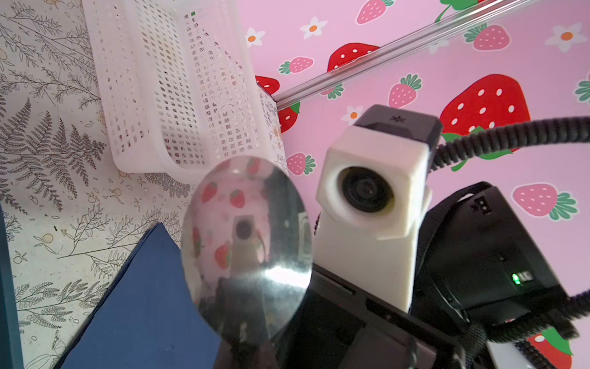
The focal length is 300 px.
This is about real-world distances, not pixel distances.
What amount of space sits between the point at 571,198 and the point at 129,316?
2.685ft

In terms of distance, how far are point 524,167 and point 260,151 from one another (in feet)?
1.93

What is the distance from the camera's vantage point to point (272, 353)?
0.08 m

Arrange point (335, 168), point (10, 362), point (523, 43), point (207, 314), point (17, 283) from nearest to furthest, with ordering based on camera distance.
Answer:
1. point (207, 314)
2. point (335, 168)
3. point (10, 362)
4. point (17, 283)
5. point (523, 43)

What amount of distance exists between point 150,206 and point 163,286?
0.302 ft

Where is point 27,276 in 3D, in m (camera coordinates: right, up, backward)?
(-0.218, -0.071, -0.215)

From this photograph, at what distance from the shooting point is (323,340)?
15.0cm

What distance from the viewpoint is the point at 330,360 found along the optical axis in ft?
0.49

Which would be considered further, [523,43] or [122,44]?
[523,43]

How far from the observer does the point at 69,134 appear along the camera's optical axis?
0.27 meters

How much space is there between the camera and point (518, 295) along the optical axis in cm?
18.7

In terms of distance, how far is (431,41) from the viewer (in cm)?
83.6

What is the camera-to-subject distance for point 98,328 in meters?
0.26

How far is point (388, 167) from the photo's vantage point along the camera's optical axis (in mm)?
108

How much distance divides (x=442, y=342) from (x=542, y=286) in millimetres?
76

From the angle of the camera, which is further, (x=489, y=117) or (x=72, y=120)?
(x=489, y=117)

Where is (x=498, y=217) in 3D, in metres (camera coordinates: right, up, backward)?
(0.117, -0.017, -0.200)

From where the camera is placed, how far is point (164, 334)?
1.077 feet

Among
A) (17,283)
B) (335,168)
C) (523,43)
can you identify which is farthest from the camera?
(523,43)

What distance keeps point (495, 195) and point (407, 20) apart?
704 mm

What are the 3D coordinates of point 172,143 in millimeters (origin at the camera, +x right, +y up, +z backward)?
(-181, 55, -413)

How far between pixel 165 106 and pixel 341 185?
1.250 ft

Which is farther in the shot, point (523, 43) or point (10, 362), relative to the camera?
point (523, 43)
